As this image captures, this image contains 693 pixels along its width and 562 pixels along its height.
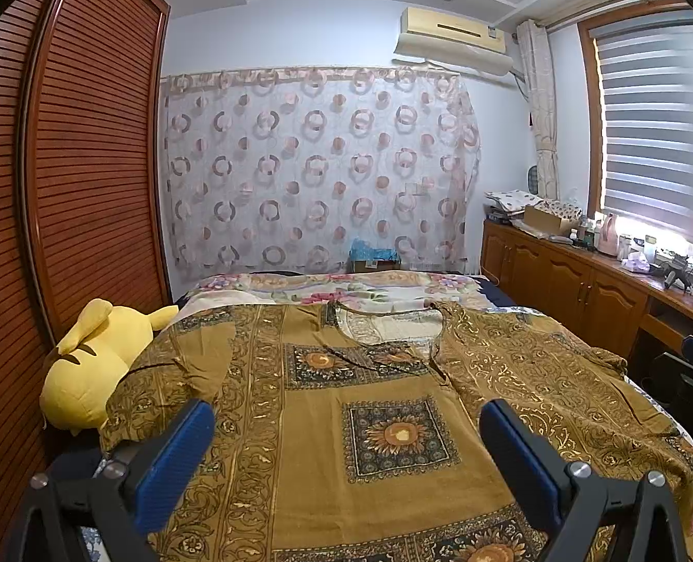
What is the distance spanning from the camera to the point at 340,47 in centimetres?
179.1

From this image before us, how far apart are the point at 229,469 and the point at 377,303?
1104mm

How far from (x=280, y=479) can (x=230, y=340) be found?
0.642ft

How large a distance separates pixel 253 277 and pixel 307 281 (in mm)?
272

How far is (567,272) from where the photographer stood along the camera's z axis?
55.85 inches

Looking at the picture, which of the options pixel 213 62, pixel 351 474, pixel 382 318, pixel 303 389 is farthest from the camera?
pixel 213 62

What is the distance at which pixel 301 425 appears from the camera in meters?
0.272

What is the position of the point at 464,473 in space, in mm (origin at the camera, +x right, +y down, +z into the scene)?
(100, 159, 216)

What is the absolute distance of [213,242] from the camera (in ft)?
6.919

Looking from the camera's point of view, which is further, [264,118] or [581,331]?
[264,118]

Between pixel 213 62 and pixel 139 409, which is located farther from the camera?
pixel 213 62

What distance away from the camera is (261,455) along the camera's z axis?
225mm

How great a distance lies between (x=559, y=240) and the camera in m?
1.561

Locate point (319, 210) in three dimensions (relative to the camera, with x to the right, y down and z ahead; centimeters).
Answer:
(-18.6, -48.9, 215.2)

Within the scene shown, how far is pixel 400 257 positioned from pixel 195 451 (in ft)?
7.415

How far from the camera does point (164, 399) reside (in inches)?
9.96

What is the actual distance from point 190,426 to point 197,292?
1360mm

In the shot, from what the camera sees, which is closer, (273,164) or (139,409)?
(139,409)

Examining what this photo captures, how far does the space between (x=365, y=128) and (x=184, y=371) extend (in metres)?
2.090

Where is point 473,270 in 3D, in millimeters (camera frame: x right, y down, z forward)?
(1019, -99, 2403)

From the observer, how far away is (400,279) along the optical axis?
1555mm

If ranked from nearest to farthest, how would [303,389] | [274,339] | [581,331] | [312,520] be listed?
[312,520] → [303,389] → [274,339] → [581,331]

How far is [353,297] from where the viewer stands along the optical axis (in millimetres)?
1349
